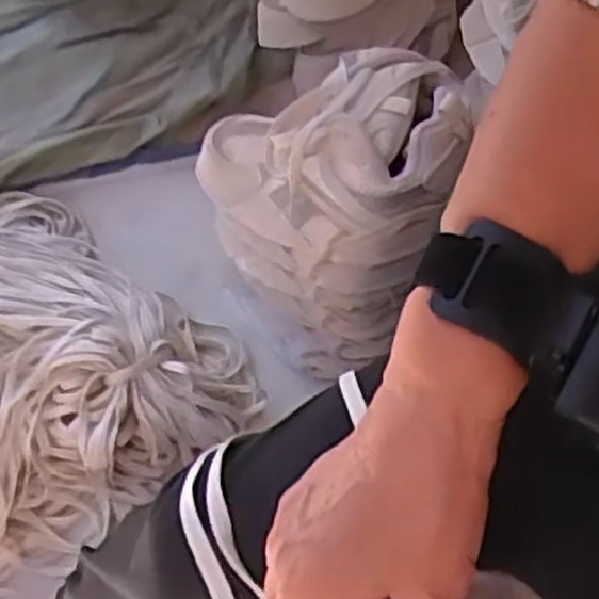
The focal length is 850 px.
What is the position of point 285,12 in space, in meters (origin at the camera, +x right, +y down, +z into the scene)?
(-0.010, -0.279, 0.836)

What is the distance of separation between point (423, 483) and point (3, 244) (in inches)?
27.54

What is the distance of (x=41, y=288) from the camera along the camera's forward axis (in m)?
0.840

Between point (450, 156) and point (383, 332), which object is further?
point (383, 332)

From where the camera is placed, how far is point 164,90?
0.974 metres

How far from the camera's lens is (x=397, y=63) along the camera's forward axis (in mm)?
559

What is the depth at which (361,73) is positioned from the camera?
570 millimetres

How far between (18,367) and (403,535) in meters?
0.584

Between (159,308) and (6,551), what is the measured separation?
24.8 centimetres

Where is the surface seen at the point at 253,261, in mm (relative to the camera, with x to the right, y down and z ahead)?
(-31, -30, 669)

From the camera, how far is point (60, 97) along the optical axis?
100.7cm

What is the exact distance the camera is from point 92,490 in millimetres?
809

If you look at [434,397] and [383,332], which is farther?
[383,332]

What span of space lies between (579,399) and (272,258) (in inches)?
15.35

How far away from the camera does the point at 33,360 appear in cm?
80.2

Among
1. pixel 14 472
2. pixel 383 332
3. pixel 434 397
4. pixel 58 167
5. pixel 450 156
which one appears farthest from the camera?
pixel 58 167

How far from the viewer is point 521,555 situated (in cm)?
36.8

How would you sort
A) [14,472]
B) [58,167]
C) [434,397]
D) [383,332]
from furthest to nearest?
[58,167], [14,472], [383,332], [434,397]

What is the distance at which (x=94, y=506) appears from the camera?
0.811 metres

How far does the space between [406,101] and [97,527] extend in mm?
493

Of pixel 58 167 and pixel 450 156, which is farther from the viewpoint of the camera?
pixel 58 167

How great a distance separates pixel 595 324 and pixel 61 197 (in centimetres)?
77.2

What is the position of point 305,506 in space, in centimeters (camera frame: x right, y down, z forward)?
(0.4, 7.3, 30.7)
